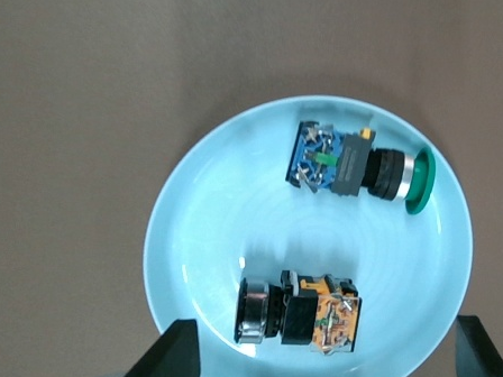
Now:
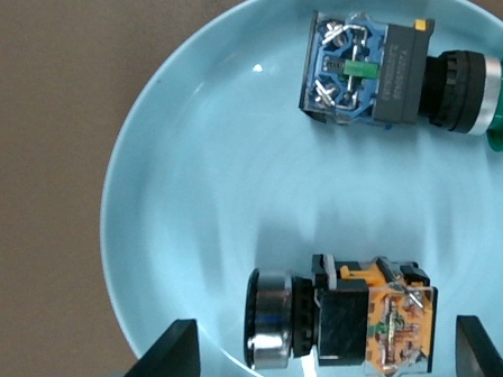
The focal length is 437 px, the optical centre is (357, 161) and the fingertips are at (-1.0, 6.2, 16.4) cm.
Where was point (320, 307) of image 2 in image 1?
[286, 306]
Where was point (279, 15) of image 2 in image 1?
[275, 114]
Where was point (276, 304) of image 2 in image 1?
[258, 302]
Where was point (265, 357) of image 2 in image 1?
[247, 336]
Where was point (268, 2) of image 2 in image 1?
[269, 108]
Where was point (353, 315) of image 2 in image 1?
[306, 313]
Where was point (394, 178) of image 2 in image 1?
[341, 224]
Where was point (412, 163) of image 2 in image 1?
[354, 215]
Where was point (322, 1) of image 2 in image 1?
[305, 108]
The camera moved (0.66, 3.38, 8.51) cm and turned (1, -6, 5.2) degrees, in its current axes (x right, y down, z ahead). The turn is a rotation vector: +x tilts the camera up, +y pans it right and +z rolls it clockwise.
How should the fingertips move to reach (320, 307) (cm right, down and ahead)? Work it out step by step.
Match in image 1: (286, 306)
Lens distortion: small
With the camera's turn undone = (286, 306) rotated by (-1, 6, -5.2) degrees = (346, 317)
Shift in x = 346 - 320 = 26 px
Pixels from centre = 346 - 357 = -11 px
Depth = (focal length × move right - pixels from centre × move ahead) / shift = (437 × 0.66 - (-11) × 8.51) / 26 = (288.42 - (-93.61)) / 26 = 382.03 / 26 = 14.7 cm
Right of the camera = (x - centre x) × depth / focal length = (320 - 357) × 14.7 / 437 = -1.2 cm
Down from the camera = (y - centre y) × depth / focal length = (307 - 161) × 14.7 / 437 = 4.9 cm
From the fingertips = (right, down, depth) - fingertips = (-1.2, 4.9, 14.7) - (-1.0, 6.2, 16.4) = (-0.2, -1.3, -1.7) cm
Would closing now pinch that exact spot? maybe
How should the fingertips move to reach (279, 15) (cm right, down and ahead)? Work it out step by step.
Match in image 1: (275, 114)
Lens distortion: small
With the camera's turn undone = (275, 114) rotated by (-1, 6, -5.2) degrees = (318, 128)
Shift in y = 128 - 15 = 113 px
Pixels from centre = 128 - 161 = -33 px
Depth = (focal length × move down - pixels from centre × move ahead) / shift = (437 × 3.38 - (-33) × 8.51) / 113 = (1477.06 - (-280.83)) / 113 = 1757.89 / 113 = 15.6 cm
Right of the camera = (x - centre x) × depth / focal length = (279 - 357) × 15.6 / 437 = -2.8 cm
Down from the camera = (y - centre y) × depth / focal length = (15 - 161) × 15.6 / 437 = -5.2 cm
From the fingertips = (right, down, depth) - fingertips = (-2.8, -5.2, 15.6) - (-1.0, 6.2, 16.4) = (-1.8, -11.4, -0.8) cm
Would closing now pinch that exact spot? no
